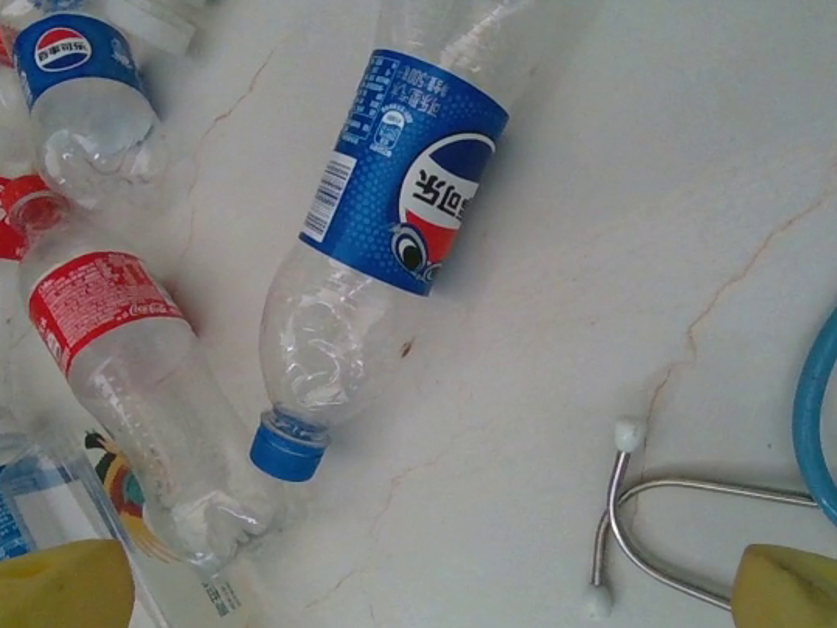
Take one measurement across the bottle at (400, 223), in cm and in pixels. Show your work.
Real size ≈ 5.5 cm
Edge pixels: (317, 191), (451, 243)
Apparent size = sqrt((451 - 317)^2 + (243 - 191)^2) = 144 px
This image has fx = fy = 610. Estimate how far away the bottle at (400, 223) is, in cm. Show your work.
Distance from the camera = focal length * real size / apparent size = 610 * 5.5 / 144 = 23.3 cm
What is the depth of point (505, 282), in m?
0.259
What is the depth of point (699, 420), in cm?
22.8
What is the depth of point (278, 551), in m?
0.306
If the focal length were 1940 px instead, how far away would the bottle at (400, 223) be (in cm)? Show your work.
Distance from the camera = focal length * real size / apparent size = 1940 * 5.5 / 144 = 74.1 cm
